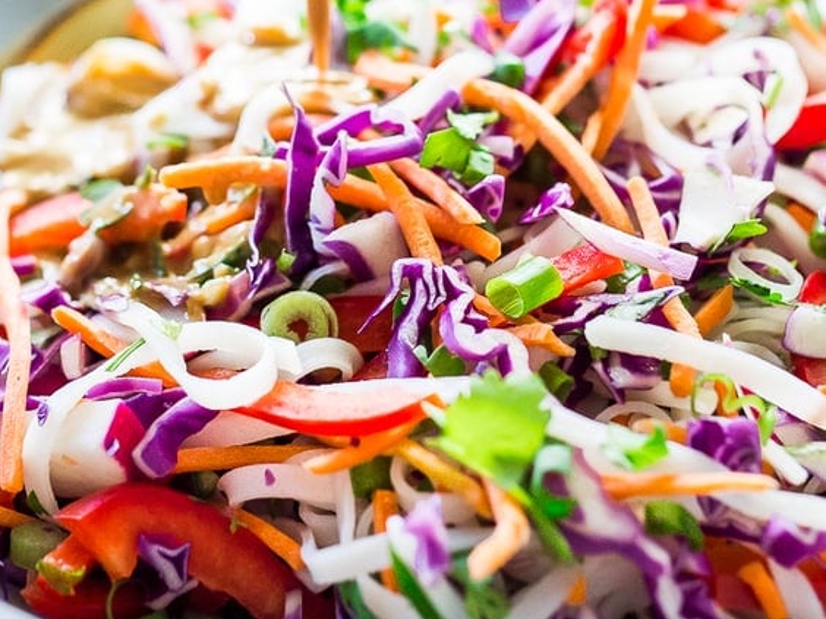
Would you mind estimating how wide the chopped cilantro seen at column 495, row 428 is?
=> 2 centimeters.
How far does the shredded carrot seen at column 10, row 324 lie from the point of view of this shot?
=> 44 centimeters.
